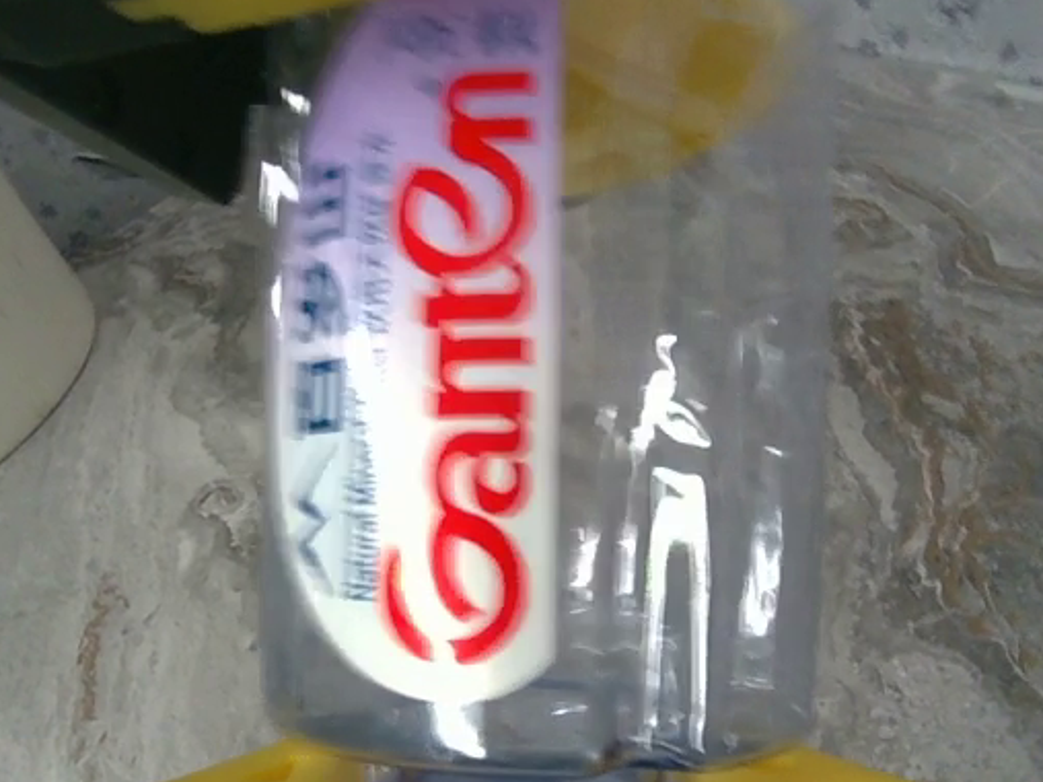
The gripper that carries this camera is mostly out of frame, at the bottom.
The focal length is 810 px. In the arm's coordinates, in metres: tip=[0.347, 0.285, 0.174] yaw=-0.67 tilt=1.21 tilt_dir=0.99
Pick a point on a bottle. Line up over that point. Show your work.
Bottle: pixel (525, 418)
Where the gripper would land: (515, 764)
Offset right in the picture ≈ 0.013 m
Offset up in the picture ≈ 0.006 m
Picture right, in the arm's axes = (cos(yaw), sin(yaw)) = (cos(-0.67), sin(-0.67)) = (0.784, -0.621)
Picture up, in the arm's axes = (-sin(yaw), cos(yaw)) = (0.621, 0.784)
Move = offset right × picture right + offset up × picture up = 0.013 × (0.784, -0.621) + 0.006 × (0.621, 0.784) = (0.014, -0.003) m
New position = tip + move = (0.347, 0.285) + (0.014, -0.003) = (0.361, 0.282) m
Length of the move = √(0.014² + (-0.003)²) = 0.014 m
Already lined up (within 0.02 m)? 0.014 < 0.02, so yes
